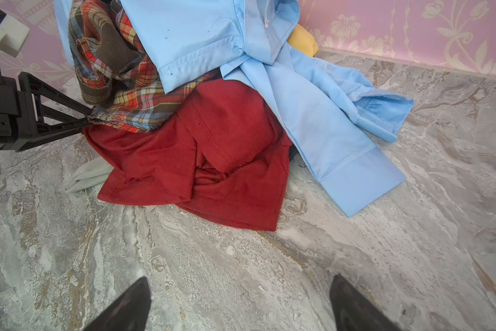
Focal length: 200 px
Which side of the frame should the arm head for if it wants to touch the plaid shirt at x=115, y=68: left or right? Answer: left
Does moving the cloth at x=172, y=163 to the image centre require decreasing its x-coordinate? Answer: no
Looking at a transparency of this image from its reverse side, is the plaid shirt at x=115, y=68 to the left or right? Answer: right
